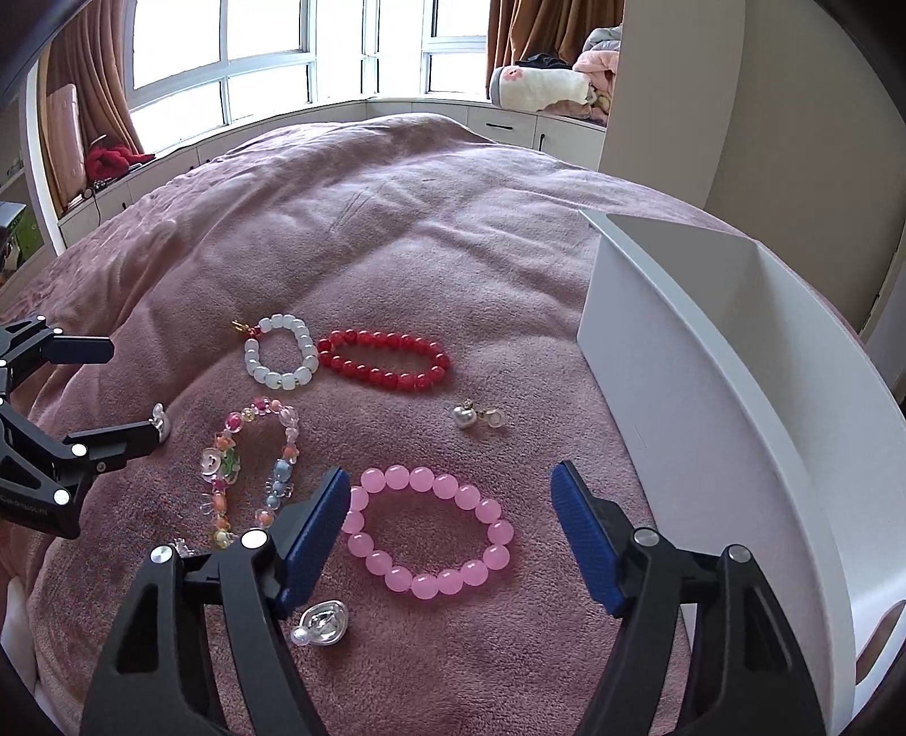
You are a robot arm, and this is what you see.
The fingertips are 3.4 cm off the bed.
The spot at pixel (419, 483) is 0.0 cm above the bed.
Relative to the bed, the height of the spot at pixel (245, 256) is 1.6 cm.
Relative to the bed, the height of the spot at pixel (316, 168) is 2.8 cm.
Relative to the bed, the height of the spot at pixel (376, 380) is 0.0 cm.
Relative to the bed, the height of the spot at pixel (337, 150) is 3.9 cm.
